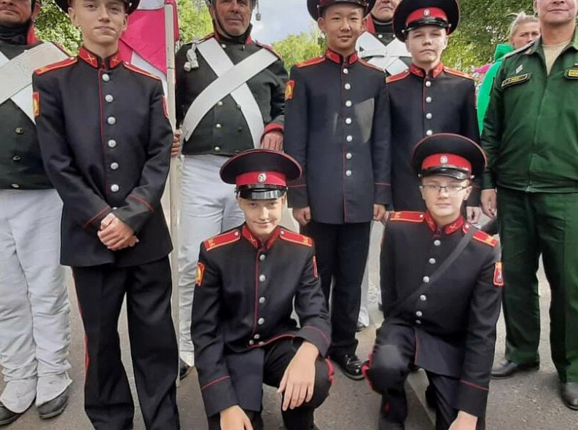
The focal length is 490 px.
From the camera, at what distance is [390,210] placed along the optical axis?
2.99m

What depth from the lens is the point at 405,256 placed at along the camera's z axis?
8.56 feet

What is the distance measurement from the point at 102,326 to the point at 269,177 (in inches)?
42.1

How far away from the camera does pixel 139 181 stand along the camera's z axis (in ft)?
7.44

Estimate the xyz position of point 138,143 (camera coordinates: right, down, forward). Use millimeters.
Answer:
(-714, -341, 2240)

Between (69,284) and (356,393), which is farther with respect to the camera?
(69,284)

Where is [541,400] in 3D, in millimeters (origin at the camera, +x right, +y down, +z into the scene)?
(1401, 1027, 2897)

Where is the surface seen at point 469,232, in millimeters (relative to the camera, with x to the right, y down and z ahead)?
(900, 84, 2531)

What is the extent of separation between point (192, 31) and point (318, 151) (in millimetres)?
23631

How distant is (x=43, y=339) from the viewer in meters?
2.72

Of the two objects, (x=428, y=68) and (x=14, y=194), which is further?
(x=428, y=68)

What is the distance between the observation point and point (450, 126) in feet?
9.62

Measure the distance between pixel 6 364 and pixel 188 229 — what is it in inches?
50.0

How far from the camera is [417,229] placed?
8.53 feet

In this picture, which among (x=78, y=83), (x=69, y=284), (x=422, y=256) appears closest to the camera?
(x=78, y=83)

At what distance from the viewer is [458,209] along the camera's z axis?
251 centimetres

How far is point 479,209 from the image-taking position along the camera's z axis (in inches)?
120

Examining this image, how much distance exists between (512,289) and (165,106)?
7.67 ft

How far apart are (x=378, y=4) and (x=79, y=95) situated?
2.82 metres

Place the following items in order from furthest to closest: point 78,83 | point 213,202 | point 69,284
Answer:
point 69,284
point 213,202
point 78,83

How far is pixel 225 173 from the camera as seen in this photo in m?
2.45

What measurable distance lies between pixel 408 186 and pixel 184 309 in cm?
165

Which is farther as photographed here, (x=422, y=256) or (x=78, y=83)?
(x=422, y=256)
